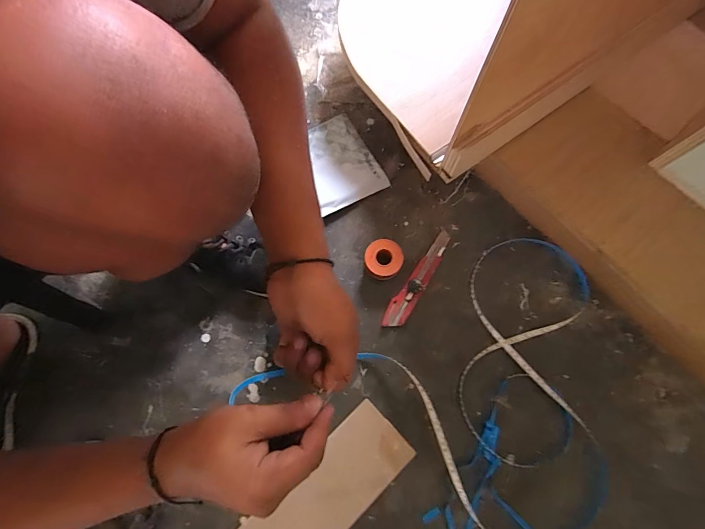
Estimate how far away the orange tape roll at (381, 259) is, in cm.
54.0
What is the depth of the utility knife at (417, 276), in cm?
54.0
